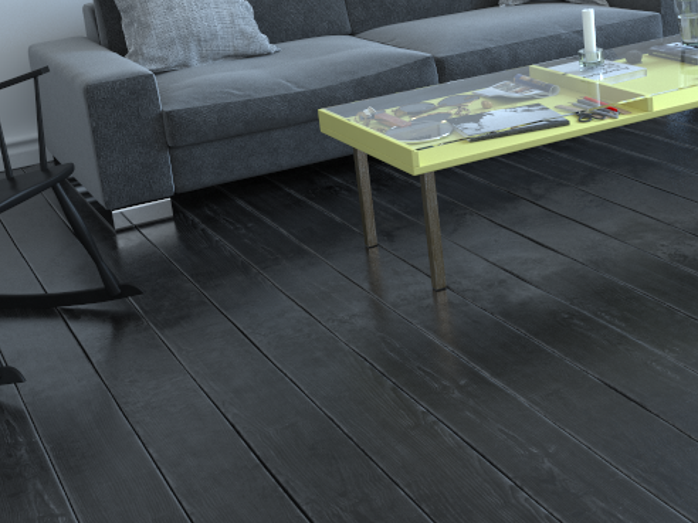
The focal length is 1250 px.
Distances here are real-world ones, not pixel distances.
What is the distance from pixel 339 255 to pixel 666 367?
1.18 m

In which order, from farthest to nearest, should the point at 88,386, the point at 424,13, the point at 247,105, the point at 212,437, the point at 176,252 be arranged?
the point at 424,13
the point at 247,105
the point at 176,252
the point at 88,386
the point at 212,437

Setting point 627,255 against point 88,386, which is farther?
point 627,255

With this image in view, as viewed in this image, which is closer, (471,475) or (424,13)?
(471,475)

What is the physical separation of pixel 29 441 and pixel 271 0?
2.46 metres

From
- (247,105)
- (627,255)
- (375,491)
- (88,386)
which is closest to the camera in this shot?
(375,491)

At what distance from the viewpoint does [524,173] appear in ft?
13.3

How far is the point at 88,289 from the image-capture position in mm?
3373

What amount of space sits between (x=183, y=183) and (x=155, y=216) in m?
0.14

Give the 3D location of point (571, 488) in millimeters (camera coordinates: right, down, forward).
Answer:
(392, 397, 2224)

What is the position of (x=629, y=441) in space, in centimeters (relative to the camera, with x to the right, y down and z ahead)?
(52, 34, 234)

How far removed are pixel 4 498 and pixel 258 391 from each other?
0.56 meters

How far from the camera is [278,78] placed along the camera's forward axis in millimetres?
4140

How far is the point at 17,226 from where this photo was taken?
165 inches

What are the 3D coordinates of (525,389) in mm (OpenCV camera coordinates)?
(367, 263, 2604)

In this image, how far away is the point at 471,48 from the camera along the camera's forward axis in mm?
4287

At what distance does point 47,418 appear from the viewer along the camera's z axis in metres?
2.79

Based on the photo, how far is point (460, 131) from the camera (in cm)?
1093

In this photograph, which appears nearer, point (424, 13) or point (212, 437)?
point (212, 437)

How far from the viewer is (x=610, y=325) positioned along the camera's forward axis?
2.84 m

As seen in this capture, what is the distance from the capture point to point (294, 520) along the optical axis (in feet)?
7.40

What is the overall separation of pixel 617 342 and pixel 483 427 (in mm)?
448

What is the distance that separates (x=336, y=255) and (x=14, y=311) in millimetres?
865
